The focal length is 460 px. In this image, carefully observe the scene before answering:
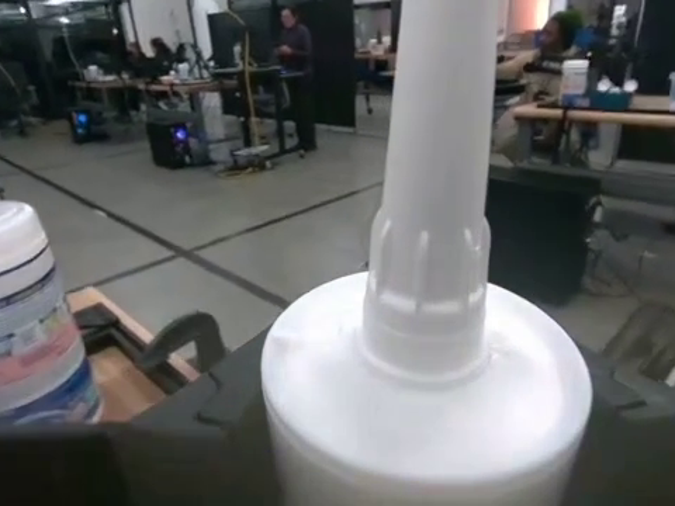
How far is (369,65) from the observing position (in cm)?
582.8

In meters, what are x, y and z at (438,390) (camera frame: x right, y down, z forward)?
(0.015, 0.020, 0.066)

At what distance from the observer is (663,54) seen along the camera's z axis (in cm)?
285.8

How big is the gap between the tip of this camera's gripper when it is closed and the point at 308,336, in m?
0.036

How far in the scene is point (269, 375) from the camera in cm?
7.3

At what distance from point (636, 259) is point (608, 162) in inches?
23.22

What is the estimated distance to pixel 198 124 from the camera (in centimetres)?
486.9

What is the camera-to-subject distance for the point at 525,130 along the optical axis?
2425 mm

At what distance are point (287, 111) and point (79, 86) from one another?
299.5cm

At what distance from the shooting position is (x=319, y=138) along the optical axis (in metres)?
5.649

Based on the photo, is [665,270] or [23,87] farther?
[23,87]

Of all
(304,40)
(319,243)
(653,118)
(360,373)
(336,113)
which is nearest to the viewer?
(360,373)

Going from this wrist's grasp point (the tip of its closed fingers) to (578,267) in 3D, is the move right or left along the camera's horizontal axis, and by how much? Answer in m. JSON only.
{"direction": "right", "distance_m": 1.084}

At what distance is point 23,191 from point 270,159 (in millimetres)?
2311

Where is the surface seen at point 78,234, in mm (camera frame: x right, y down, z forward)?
(-1850, -135, 3294)

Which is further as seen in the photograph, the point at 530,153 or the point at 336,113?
the point at 336,113

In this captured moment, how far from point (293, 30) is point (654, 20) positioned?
3177mm

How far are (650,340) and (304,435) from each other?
1.295 meters

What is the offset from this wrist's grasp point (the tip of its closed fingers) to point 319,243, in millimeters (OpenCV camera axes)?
(-124, -77, 2831)

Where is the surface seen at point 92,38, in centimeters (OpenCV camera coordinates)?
(-301.0, -263.5, 565.8)

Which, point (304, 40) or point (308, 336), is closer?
point (308, 336)

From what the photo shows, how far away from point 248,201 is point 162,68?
2.588m

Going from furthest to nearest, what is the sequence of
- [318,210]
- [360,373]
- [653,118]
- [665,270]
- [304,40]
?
[304,40] → [318,210] → [665,270] → [653,118] → [360,373]

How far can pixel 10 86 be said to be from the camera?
6015 millimetres

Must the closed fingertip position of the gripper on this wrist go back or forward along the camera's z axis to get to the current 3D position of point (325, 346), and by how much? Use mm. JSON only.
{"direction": "back", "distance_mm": 34}

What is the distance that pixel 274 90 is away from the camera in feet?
15.150

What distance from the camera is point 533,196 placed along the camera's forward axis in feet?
6.656
